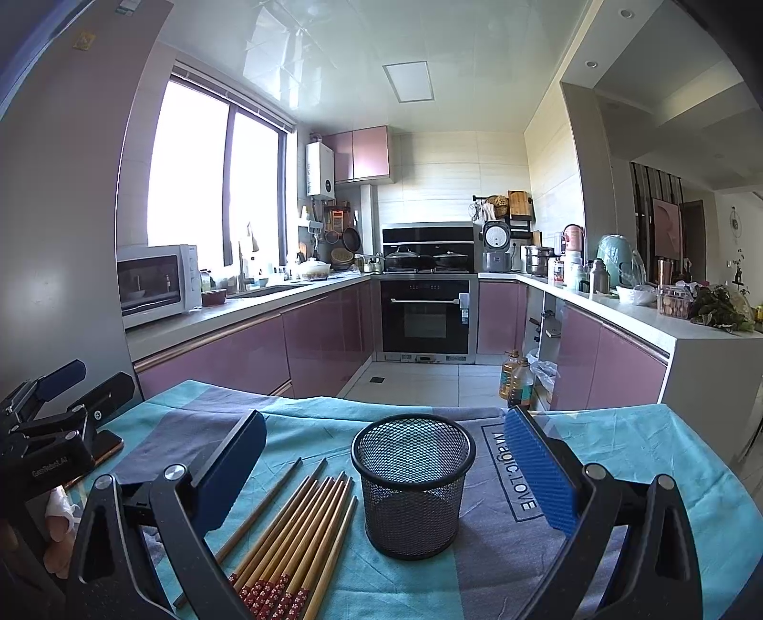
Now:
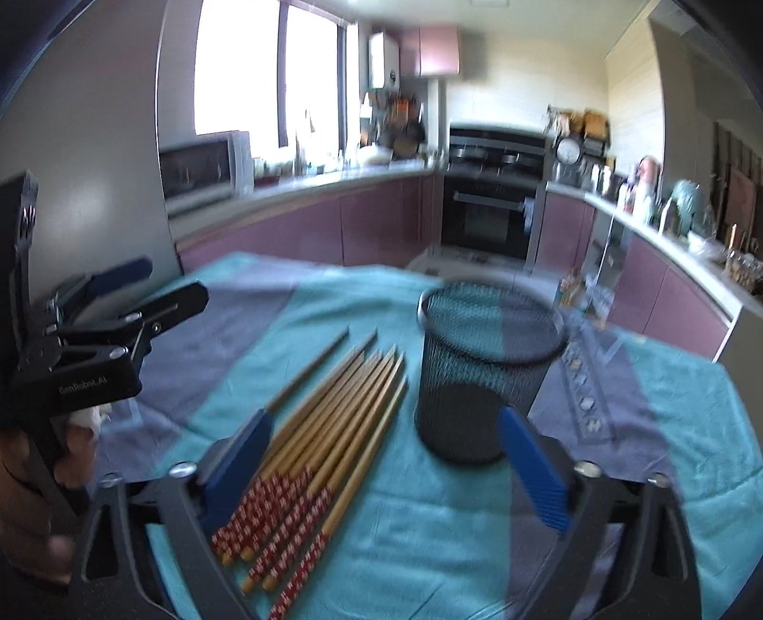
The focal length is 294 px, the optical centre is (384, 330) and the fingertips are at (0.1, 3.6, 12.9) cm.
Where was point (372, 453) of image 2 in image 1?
[335, 559]
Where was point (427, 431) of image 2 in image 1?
[378, 537]
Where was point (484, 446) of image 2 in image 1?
[428, 541]
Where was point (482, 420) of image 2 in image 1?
[419, 525]
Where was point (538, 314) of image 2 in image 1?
[453, 436]
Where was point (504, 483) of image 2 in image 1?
[450, 567]
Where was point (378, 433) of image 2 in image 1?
[337, 543]
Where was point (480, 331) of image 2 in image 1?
[406, 461]
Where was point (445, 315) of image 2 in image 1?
[374, 454]
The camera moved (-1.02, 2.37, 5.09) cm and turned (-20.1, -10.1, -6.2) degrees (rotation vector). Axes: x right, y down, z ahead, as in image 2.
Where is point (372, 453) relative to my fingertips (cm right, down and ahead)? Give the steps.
In image 1: (335, 559)
Lens distortion: too large to triangulate
Depth: about 18.9 cm
Right of the camera: about -0.8 cm
Down from the camera: about 8.4 cm
Offset = (right, down, depth) - fingertips = (-0.8, 8.4, 18.9) - (0.1, 3.6, 12.9) = (-0.9, 4.8, 6.0) cm
Is that point where the fingertips would close? no
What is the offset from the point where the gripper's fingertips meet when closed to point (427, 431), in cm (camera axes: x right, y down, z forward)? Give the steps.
In image 1: (378, 537)
Lens distortion: too large to triangulate
Depth: about 18.7 cm
Right of the camera: about 2.9 cm
Down from the camera: about 6.7 cm
Offset = (right, down, depth) - fingertips = (2.9, 6.7, 18.7) - (0.1, 3.6, 12.9) = (2.8, 3.1, 5.8) cm
Is that point where the fingertips would close? no
